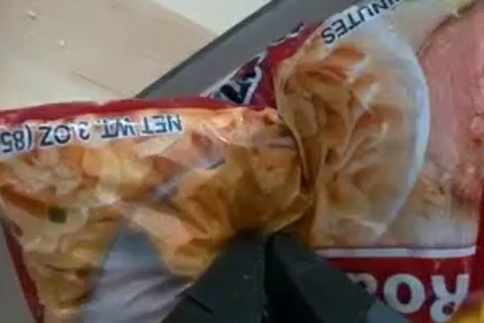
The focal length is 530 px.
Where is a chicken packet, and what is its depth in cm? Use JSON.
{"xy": [131, 181], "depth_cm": 9.3}
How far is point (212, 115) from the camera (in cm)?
9.7
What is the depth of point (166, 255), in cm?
9.4
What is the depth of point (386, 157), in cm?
9.1
